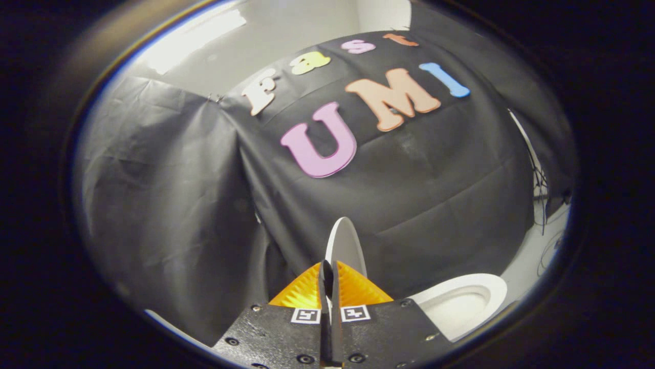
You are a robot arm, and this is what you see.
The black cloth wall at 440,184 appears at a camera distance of 467 millimeters.
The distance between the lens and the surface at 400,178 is 516 millimeters.
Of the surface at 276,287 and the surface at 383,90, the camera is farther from the surface at 383,90.
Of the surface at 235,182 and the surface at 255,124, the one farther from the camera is the surface at 255,124.
